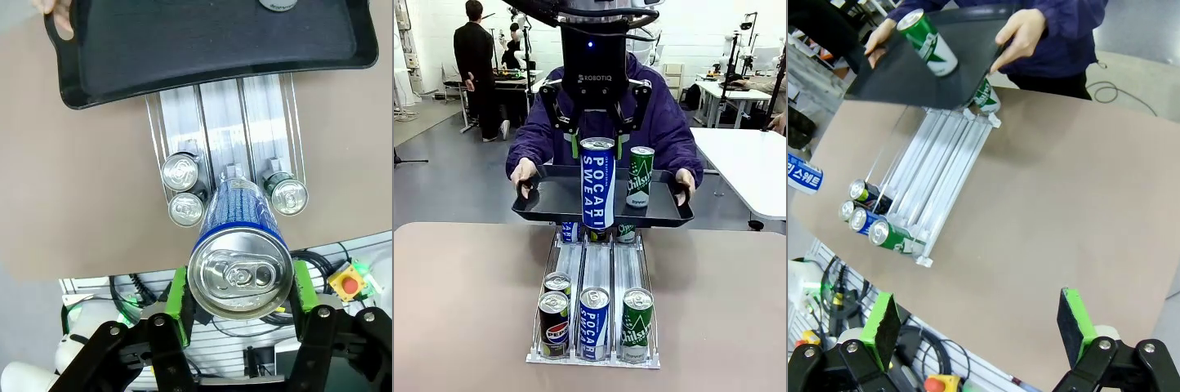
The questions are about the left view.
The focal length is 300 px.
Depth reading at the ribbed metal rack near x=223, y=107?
The camera is separated from the ribbed metal rack near x=223, y=107 by 0.504 m.

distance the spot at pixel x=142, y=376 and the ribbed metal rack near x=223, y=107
Taking depth into account, the spot at pixel x=142, y=376 and the ribbed metal rack near x=223, y=107 are 0.829 m apart.

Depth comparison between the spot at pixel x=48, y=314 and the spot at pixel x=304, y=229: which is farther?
Ranking the spot at pixel x=48, y=314 and the spot at pixel x=304, y=229 by depth, the farther comes out as the spot at pixel x=48, y=314.

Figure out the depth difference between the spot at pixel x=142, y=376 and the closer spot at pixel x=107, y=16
Compared with the spot at pixel x=107, y=16, the spot at pixel x=142, y=376 is farther from the lens by 0.477 m.

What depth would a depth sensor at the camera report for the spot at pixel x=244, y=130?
From the lens, the spot at pixel x=244, y=130 is about 0.509 m away.

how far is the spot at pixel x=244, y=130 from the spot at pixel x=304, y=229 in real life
From the spot at pixel x=304, y=229 to the spot at pixel x=244, y=130 it is 0.222 m.

